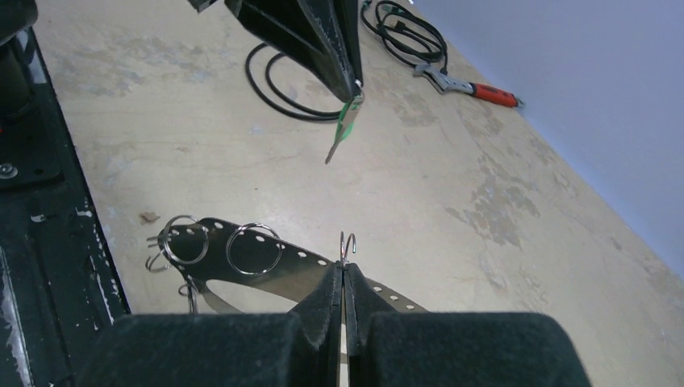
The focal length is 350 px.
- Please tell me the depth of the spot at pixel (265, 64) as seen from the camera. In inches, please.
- roughly 19.8 in
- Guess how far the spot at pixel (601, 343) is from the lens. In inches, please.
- roughly 16.8 in
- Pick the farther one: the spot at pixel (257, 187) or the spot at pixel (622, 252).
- the spot at pixel (622, 252)
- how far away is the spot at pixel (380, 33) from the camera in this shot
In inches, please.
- roughly 25.2 in
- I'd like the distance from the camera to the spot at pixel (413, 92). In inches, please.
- roughly 23.5 in
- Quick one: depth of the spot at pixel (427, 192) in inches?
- roughly 18.5 in
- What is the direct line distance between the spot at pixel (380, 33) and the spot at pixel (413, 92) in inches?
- roughly 5.4 in
